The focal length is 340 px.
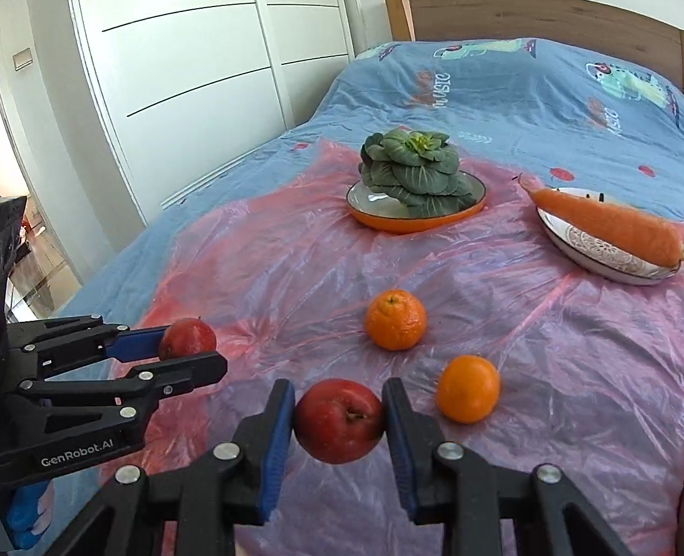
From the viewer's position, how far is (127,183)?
0.772 m

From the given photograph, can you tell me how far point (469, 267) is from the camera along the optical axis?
0.277 m

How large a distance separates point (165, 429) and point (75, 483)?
112 millimetres

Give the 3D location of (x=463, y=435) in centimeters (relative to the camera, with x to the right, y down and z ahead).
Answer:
(7.2, 9.1, 17.2)

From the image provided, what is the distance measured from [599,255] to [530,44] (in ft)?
3.198

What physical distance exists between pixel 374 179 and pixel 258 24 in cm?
111.1

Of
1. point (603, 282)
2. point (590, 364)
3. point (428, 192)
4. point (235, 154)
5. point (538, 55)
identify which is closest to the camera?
point (590, 364)

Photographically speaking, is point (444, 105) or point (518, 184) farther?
point (444, 105)

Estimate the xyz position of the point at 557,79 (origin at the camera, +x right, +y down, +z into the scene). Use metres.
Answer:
(0.606, -0.575, 0.678)

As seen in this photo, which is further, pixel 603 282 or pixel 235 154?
pixel 235 154

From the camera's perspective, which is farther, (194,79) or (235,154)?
(235,154)

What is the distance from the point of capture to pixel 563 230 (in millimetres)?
283

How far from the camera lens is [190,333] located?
0.167 metres

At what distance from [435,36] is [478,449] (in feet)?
5.542

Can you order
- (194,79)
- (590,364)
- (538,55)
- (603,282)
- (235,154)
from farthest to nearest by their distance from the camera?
(235,154)
(194,79)
(538,55)
(603,282)
(590,364)

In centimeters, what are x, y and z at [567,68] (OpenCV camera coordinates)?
(67.2, -64.2, 68.3)

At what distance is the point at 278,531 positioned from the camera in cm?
14.3

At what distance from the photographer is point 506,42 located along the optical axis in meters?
0.821

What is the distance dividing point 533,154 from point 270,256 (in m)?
0.468

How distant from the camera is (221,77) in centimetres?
93.7

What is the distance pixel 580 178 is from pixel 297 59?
4.133 ft

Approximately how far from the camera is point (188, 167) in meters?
0.942

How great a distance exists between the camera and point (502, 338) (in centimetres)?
21.3
